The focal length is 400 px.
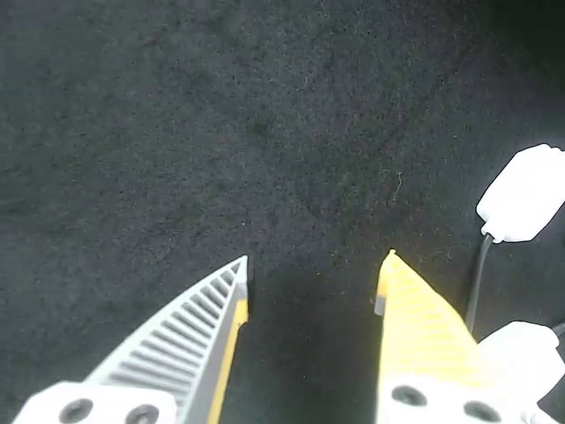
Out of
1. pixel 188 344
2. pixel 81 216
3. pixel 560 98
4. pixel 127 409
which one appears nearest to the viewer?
pixel 127 409

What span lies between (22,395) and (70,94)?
123mm

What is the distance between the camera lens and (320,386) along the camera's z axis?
180 mm

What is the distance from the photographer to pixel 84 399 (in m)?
0.073

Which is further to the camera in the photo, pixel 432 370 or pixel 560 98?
pixel 560 98

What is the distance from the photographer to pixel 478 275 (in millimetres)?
207

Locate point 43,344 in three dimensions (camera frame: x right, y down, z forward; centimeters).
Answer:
(-8.9, 5.3, 15.7)

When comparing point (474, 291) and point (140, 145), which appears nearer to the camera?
point (140, 145)

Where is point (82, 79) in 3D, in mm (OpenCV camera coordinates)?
(-84, -56, 177)

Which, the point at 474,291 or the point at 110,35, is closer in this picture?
the point at 110,35

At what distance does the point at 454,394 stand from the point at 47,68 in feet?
0.625

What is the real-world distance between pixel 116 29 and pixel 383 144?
0.141m

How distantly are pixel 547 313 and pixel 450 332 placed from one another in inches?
6.41

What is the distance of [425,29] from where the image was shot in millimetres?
230

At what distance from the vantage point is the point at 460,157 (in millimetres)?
220

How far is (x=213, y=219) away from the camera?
0.180 m

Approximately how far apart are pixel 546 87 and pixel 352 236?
0.531ft

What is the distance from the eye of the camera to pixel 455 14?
0.237 m

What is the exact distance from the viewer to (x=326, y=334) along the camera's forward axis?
0.184 meters

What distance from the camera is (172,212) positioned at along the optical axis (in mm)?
177

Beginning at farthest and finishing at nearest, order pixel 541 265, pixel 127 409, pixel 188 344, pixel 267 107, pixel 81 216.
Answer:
pixel 541 265, pixel 267 107, pixel 81 216, pixel 188 344, pixel 127 409

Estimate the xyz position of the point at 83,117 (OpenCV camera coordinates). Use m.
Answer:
(-0.082, -0.039, 0.175)

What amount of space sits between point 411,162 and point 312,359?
0.111 meters
